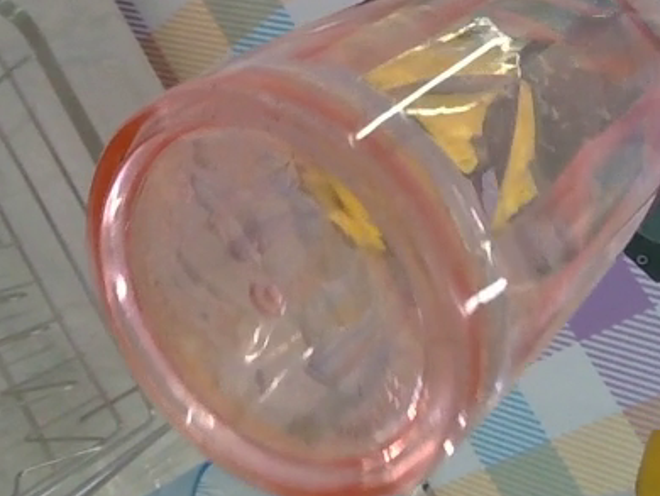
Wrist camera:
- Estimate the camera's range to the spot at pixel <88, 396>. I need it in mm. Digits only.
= 474
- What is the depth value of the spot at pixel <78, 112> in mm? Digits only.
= 628
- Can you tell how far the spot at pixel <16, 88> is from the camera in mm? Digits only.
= 569
